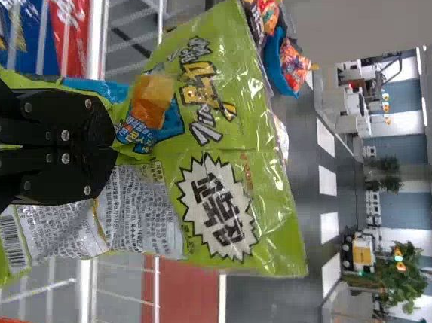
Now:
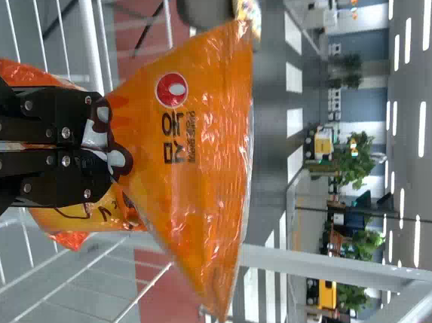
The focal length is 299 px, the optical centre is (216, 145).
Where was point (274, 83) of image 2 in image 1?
[305, 187]
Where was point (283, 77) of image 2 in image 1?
[315, 180]
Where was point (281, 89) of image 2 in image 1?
[314, 193]
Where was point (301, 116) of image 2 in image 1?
[337, 221]
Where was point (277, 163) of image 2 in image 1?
[310, 274]
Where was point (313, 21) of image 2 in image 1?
[345, 126]
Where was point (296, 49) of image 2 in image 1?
[329, 152]
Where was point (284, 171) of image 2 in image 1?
[319, 283]
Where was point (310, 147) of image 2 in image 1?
[348, 256]
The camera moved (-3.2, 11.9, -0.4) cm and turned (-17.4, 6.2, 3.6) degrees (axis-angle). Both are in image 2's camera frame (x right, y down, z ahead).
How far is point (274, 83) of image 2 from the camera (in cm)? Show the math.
Match in image 1: (305, 187)
Lens distortion: small
Without the rotation = (305, 187) rotated by (17.4, -6.2, -3.6) degrees = (271, 91)
Shift in y = 91 − 83 = 8 px, too small to triangulate
Estimated depth ≈ 475.5 cm
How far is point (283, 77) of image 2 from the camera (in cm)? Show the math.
Match in image 1: (315, 180)
Lens distortion: small
Without the rotation = (315, 180) rotated by (17.4, -6.2, -3.6) degrees = (280, 83)
Shift in y = 83 − 77 = 6 px, too small to triangulate
Estimated depth ≈ 521.9 cm
